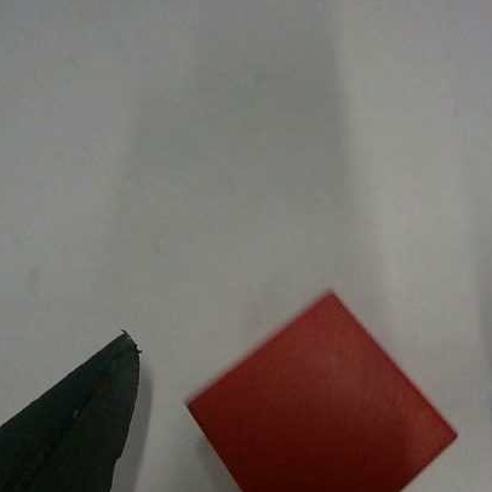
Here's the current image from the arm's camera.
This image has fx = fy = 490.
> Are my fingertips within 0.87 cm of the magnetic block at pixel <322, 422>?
No.
